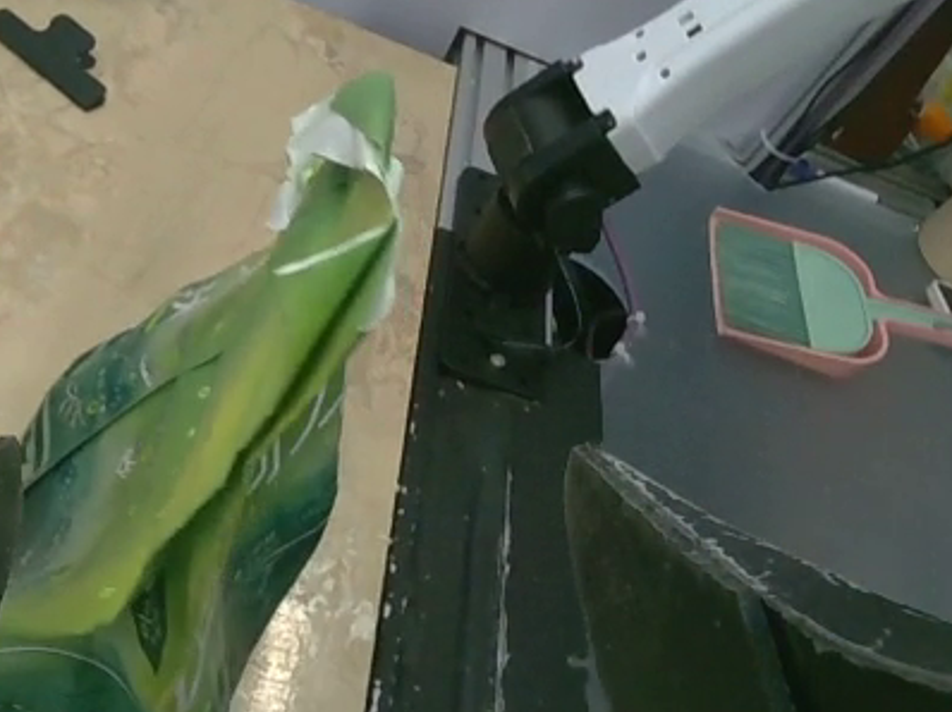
fingertip distance (the green bag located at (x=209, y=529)): 4.2 cm
